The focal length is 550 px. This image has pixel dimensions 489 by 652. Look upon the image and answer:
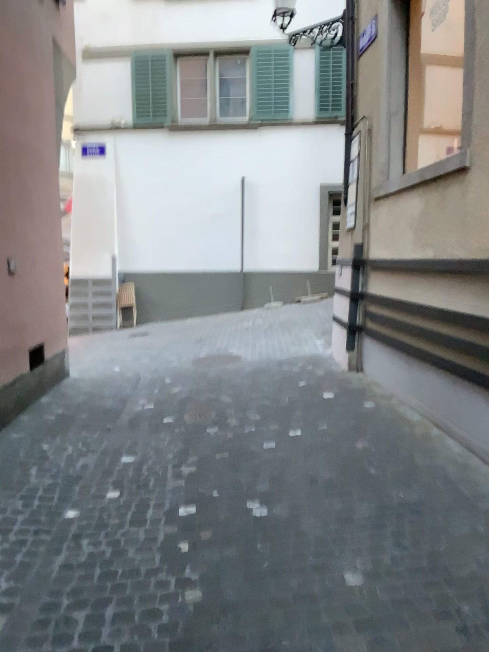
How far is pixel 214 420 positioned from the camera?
4.89m

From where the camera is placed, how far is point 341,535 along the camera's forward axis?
2811mm

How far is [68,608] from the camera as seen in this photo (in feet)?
7.67

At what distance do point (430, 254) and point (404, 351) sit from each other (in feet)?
3.16

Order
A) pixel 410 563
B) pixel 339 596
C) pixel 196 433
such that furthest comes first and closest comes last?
pixel 196 433, pixel 410 563, pixel 339 596

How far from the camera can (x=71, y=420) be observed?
196 inches

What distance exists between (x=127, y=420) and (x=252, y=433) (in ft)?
3.98

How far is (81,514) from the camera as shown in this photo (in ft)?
10.5

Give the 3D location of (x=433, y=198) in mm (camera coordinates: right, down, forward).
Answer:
(1436, -911, 4129)

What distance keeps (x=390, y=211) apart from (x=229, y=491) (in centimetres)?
296

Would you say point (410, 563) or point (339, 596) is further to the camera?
point (410, 563)

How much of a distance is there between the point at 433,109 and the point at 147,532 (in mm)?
3496

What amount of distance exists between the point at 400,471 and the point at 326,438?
822 mm

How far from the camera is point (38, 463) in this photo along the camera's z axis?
156 inches

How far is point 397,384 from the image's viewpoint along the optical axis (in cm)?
495

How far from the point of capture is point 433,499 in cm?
314

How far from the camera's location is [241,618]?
87.1 inches

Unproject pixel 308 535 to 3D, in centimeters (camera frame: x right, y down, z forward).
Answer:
(34, 112, 283)

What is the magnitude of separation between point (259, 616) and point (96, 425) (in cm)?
295

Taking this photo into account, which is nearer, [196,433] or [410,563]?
[410,563]

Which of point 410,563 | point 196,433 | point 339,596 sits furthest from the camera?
point 196,433

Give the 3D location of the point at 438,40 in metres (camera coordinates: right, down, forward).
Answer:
(1.39, -1.99, 3.89)
